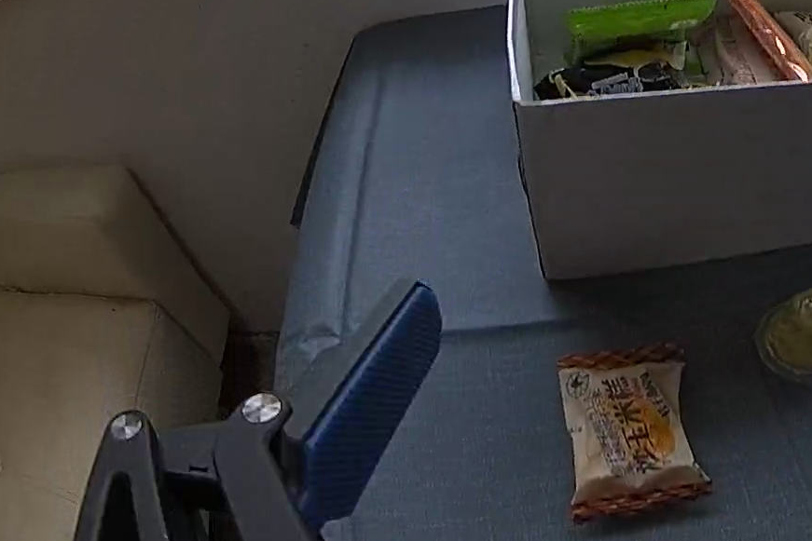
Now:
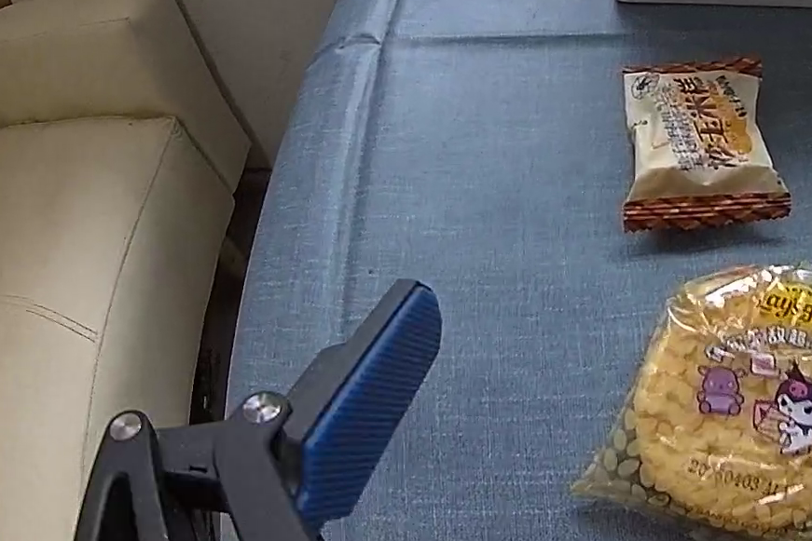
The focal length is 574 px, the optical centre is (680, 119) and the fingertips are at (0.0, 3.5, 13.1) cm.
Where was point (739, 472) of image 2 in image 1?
out of view
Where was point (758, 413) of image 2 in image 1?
out of view
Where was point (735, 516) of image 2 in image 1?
out of view
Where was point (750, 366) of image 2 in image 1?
out of view
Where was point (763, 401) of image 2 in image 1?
out of view
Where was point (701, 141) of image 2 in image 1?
[629, 449]
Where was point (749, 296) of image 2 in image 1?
out of view
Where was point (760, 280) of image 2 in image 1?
out of view
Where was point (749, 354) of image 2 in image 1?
out of view
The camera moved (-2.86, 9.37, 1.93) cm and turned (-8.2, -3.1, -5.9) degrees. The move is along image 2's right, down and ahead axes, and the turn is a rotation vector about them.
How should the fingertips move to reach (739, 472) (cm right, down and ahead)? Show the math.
In image 1: out of view, so can't triangulate
Estimated depth ≈ 13.5 cm
Right of the camera ≈ 1.6 cm
Down from the camera ≈ 9.7 cm
From the fingertips = (right, down, depth) - fingertips = (1.6, 9.7, 13.5) - (0.0, 3.5, 13.1) = (1.6, 6.2, 0.4) cm
Between the fingers? no
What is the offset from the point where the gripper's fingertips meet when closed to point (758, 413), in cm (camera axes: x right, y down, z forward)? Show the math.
In image 1: out of view, so can't triangulate
Estimated depth ≈ 14.7 cm
Right of the camera ≈ 2.2 cm
Down from the camera ≈ 8.4 cm
From the fingertips = (right, down, depth) - fingertips = (2.2, 8.4, 14.7) - (0.0, 3.5, 13.1) = (2.2, 4.9, 1.6) cm
Between the fingers? no
